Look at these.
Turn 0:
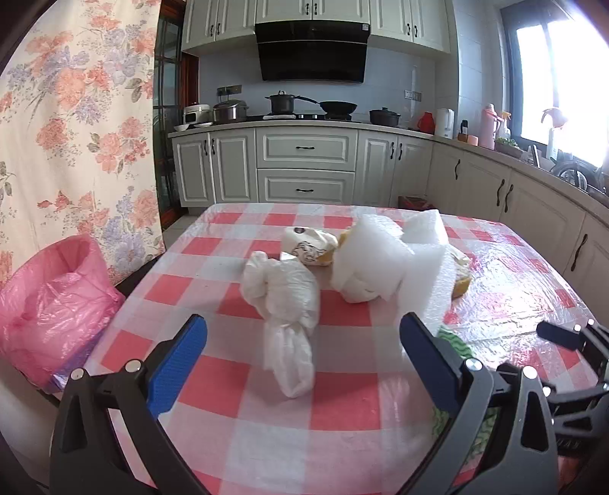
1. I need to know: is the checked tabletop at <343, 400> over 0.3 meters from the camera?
no
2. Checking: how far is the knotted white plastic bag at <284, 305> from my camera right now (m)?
0.20 meters
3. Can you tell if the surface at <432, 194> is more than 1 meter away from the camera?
yes
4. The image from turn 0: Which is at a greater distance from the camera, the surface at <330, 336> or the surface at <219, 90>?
the surface at <219, 90>
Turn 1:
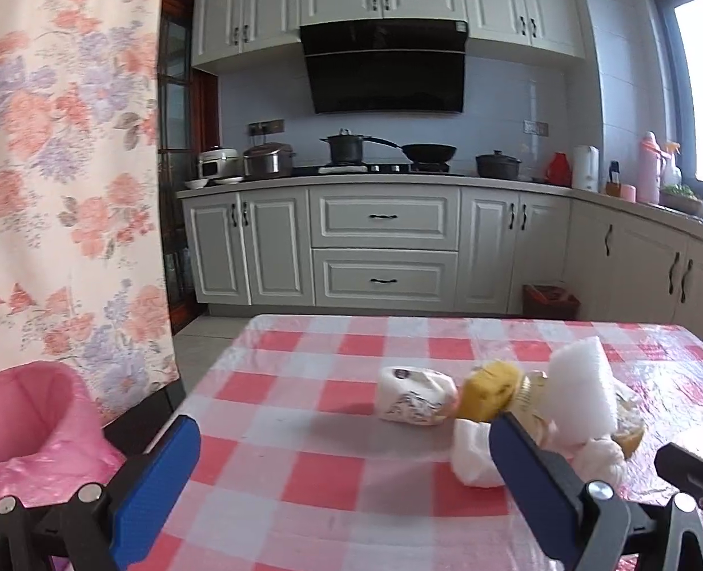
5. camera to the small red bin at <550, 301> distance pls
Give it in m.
1.41 meters
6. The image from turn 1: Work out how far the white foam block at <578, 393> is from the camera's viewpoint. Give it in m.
0.22 meters
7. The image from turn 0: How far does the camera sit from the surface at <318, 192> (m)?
1.74 meters
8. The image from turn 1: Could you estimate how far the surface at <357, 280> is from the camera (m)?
1.81 meters
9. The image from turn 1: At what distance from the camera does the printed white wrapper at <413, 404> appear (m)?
0.27 meters
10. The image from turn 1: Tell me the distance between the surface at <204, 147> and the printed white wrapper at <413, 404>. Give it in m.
2.44 meters
